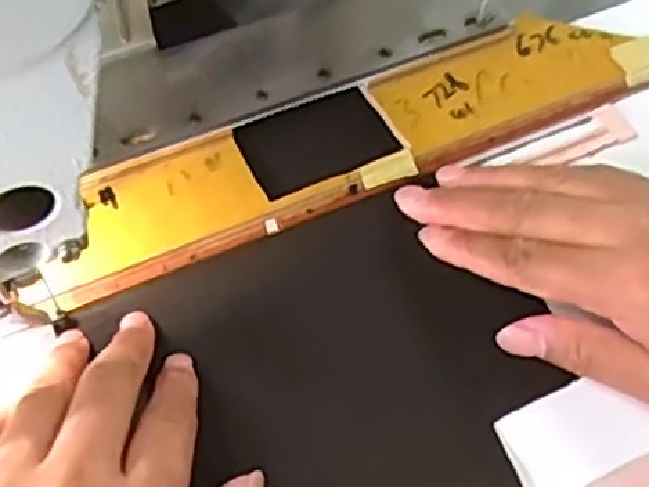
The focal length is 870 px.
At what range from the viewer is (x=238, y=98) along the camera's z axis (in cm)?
37.4

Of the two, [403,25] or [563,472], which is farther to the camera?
[403,25]

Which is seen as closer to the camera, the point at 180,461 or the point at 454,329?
the point at 180,461

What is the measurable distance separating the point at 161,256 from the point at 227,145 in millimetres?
58

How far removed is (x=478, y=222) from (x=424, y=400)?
7.3cm

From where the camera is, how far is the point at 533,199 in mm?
327

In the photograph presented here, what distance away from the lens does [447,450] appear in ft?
1.01

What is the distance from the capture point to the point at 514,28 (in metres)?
0.41

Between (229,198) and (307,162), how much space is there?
0.04 metres

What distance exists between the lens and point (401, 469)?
30.4 cm

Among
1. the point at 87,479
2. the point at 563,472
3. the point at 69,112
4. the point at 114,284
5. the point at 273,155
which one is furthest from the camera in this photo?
the point at 273,155

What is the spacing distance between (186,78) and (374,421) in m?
0.17

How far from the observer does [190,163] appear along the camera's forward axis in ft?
1.20

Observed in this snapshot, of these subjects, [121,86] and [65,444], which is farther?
[121,86]

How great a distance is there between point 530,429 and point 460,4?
7.94 inches

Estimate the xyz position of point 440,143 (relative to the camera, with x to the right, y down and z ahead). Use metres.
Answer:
(0.050, -0.043, 0.377)

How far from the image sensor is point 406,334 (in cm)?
33.6

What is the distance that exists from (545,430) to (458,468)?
35mm

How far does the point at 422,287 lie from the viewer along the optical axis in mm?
348

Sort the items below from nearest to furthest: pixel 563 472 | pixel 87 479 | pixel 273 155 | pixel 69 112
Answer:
pixel 69 112, pixel 87 479, pixel 563 472, pixel 273 155

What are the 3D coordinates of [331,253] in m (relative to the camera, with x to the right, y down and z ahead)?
(0.003, 0.004, 0.352)

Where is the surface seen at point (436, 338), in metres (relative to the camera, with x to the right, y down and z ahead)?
(0.043, 0.037, 0.336)

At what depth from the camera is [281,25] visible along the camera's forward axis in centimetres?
41.0
